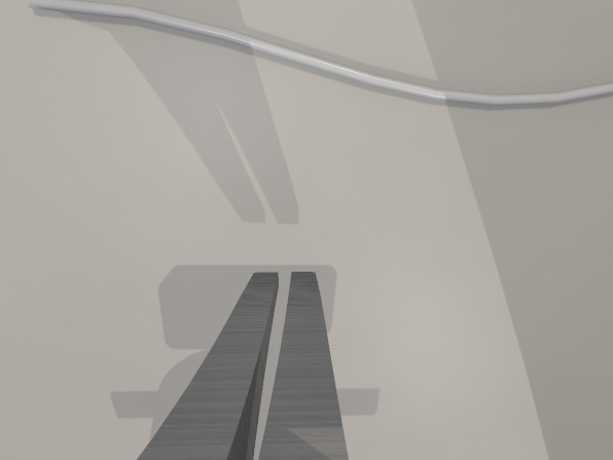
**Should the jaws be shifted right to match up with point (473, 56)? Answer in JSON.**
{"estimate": true}

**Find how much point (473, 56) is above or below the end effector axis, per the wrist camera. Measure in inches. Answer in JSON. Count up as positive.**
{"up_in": 2.4}

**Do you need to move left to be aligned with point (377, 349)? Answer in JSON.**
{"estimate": false}

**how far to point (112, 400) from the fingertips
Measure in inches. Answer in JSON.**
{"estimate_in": 4.3}

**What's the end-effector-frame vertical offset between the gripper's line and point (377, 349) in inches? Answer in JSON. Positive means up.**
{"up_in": -1.7}

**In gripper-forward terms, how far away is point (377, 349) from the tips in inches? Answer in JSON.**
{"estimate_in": 0.5}

